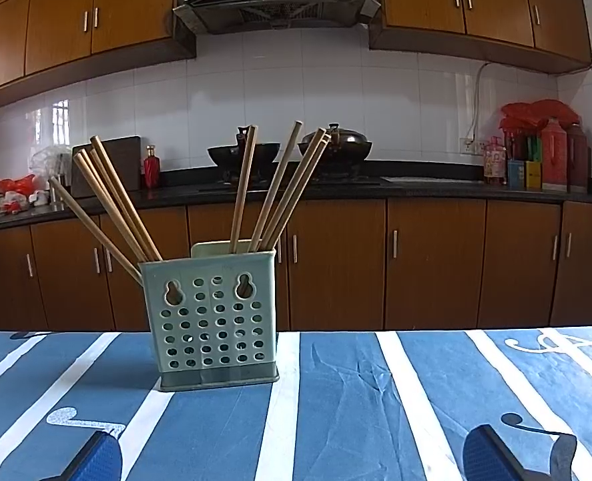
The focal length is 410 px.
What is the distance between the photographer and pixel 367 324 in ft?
5.330

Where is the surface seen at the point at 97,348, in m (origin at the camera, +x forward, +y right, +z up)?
(0.508, -0.275, -0.140)

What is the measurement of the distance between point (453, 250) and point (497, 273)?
0.753ft

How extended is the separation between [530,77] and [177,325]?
2.376m

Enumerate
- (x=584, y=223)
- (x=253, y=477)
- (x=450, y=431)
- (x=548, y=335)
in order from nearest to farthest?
1. (x=253, y=477)
2. (x=450, y=431)
3. (x=548, y=335)
4. (x=584, y=223)

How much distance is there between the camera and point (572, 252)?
1.532 metres

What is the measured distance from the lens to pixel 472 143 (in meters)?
2.035

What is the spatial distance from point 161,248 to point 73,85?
4.234ft

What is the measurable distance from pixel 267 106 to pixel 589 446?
6.597ft

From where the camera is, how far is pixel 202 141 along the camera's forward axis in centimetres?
206.8

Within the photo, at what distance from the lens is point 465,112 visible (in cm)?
201.1

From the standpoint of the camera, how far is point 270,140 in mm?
2059

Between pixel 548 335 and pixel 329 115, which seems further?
pixel 329 115

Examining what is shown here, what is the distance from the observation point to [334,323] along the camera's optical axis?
1.628 metres

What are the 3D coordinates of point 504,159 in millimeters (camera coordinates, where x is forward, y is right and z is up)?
(1921, 1062, 459)

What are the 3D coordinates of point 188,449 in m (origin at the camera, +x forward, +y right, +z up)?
(0.308, -0.092, -0.174)

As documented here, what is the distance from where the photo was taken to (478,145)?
2.035 meters

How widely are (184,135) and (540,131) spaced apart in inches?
70.64

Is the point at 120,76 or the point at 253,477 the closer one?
the point at 253,477

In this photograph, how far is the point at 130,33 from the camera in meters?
1.615

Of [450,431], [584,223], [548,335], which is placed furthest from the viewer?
[584,223]

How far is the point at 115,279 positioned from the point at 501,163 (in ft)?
6.275

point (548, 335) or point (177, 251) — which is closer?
point (548, 335)
